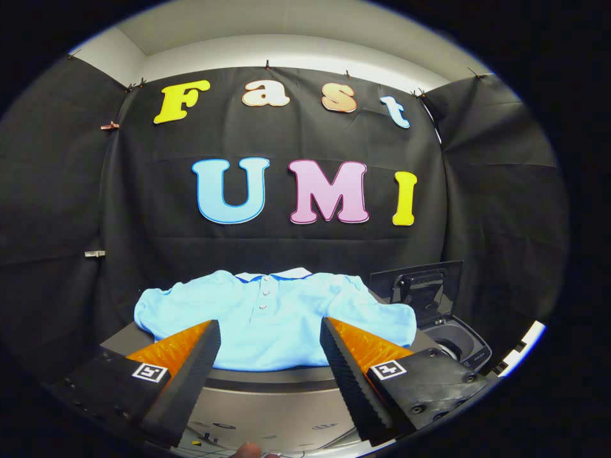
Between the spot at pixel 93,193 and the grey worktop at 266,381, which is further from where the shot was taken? The spot at pixel 93,193
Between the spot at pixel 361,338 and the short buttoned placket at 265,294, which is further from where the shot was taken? The short buttoned placket at 265,294
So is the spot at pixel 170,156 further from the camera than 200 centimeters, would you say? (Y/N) N
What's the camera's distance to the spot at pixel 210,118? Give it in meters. 0.757 meters
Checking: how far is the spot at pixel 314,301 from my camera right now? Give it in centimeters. 29.6 centimeters
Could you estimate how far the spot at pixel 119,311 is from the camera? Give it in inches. 25.5 inches
